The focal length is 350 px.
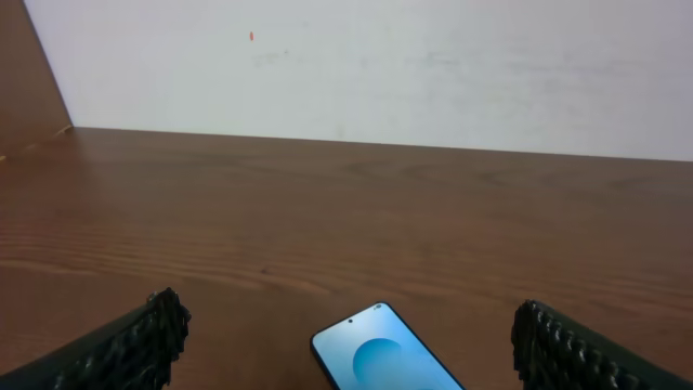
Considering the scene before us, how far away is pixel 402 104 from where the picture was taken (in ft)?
1.914

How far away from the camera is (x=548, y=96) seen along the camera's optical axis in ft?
1.856

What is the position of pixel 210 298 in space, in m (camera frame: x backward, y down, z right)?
(-0.311, 0.091, -0.123)

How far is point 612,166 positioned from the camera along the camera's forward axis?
0.578 metres

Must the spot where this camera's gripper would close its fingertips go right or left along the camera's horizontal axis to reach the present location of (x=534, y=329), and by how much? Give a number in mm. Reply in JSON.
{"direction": "right", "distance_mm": 47}

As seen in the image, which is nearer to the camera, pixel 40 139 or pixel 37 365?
pixel 37 365

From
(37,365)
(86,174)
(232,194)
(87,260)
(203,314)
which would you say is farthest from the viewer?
(86,174)

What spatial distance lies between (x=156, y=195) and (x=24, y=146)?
0.975ft

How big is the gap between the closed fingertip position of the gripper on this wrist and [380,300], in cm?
23.2

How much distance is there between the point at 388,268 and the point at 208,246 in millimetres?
189

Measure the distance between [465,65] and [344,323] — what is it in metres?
0.445

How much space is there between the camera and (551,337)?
0.080m

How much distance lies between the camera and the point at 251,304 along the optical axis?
307 millimetres

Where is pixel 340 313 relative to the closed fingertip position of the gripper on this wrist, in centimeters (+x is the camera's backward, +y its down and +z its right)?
(-20.7, 6.8, -0.6)

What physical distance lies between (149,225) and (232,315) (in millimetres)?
175

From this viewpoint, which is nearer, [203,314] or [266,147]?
[203,314]

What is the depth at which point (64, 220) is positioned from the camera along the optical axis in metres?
0.399

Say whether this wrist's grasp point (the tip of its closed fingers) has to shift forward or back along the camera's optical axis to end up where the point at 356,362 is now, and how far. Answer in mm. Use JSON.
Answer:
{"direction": "forward", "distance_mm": 159}

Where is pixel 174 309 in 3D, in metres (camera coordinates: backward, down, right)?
(-0.098, 0.032, -0.049)

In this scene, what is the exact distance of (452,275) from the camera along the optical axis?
346 mm

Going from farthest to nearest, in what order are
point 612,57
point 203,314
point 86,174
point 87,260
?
point 612,57 > point 86,174 > point 87,260 > point 203,314

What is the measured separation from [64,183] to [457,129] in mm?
591

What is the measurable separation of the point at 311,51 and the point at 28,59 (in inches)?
17.59

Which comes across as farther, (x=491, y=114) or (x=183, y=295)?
(x=491, y=114)

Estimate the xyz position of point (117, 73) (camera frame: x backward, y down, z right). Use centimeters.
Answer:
(-58.4, -20.5, -38.8)

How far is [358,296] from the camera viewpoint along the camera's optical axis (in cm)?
32.0

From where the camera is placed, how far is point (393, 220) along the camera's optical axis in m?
0.424
